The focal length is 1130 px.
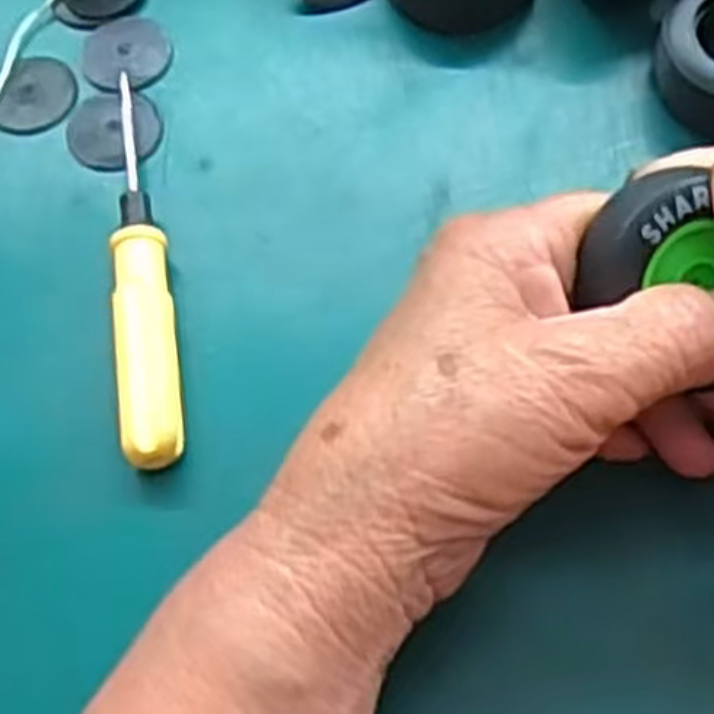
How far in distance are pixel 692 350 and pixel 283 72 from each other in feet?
0.58

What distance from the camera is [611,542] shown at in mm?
275

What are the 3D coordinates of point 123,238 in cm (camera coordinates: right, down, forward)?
(-6.4, -3.3, 31.5)

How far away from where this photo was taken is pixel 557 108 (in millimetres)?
340

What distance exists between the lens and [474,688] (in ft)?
0.87

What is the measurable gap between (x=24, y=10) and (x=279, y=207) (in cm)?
11.7

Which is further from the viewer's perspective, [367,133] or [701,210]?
[367,133]

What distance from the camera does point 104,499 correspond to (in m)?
0.30

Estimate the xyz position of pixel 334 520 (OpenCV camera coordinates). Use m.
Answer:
(-0.004, 0.031, 0.219)

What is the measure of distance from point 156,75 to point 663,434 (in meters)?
0.19

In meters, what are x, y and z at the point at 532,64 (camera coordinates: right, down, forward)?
(0.055, -0.091, 0.348)

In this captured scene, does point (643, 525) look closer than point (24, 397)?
Yes

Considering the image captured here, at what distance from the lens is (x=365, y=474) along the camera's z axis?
218mm

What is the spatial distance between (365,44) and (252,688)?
0.22 m

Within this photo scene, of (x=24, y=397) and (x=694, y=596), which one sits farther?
(x=24, y=397)

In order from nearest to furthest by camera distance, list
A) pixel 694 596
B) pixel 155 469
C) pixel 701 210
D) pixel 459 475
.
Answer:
pixel 459 475, pixel 701 210, pixel 694 596, pixel 155 469

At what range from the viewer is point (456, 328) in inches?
8.98

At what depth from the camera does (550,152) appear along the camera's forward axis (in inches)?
13.10

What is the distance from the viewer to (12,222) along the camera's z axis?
0.34 metres

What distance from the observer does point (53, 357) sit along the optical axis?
317mm

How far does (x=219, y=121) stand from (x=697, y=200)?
0.16m

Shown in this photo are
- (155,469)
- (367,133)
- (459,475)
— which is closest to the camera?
(459,475)

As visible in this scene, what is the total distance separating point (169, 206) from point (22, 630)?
12.5 centimetres
